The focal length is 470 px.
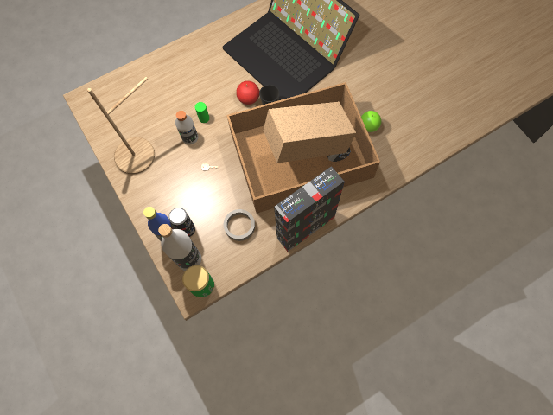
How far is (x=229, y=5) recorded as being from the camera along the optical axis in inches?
106.96

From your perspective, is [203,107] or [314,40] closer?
[203,107]

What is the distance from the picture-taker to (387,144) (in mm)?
1573

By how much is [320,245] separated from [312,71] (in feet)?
2.831

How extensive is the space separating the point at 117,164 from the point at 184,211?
13.84 inches

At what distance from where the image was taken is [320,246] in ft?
7.258

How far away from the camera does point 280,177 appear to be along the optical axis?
1538 millimetres

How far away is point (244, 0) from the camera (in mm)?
2727

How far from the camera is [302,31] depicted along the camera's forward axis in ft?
5.546

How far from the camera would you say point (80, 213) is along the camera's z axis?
2303 mm

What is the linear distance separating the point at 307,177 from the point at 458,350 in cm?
111.8

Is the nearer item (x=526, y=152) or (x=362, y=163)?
(x=362, y=163)

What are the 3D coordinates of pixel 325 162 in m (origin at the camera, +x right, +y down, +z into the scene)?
(0.161, -0.150, 1.553)

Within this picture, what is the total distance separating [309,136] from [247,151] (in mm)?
303

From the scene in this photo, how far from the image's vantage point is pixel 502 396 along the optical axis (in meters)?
1.965

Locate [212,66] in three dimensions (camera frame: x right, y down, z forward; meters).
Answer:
(-0.227, -0.505, 1.698)

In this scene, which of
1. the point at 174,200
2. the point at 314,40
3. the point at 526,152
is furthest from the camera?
the point at 526,152
